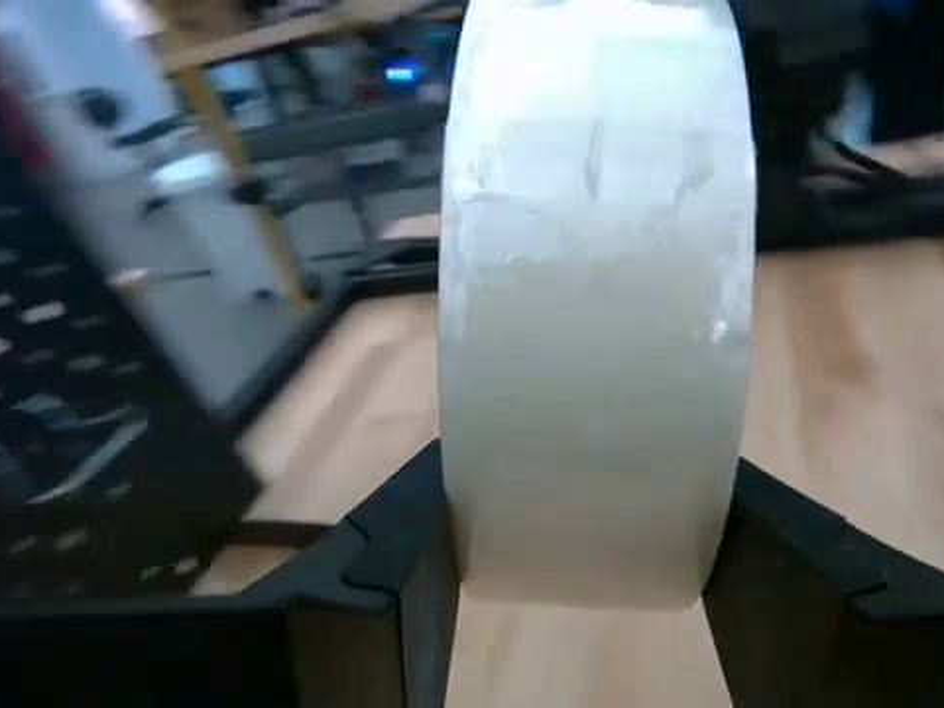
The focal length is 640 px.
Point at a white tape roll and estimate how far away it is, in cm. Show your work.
Position in the image: (600, 174)
Edges: (441, 303), (750, 303)
Span in pixels = 750 - 441 = 309 px
Real span ≈ 3.7 cm
Distance = focal length * real span / span in pixels = 640 * 3.7 / 309 = 7.7 cm
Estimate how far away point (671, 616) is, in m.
0.258
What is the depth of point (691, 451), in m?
0.079
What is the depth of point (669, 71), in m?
0.080
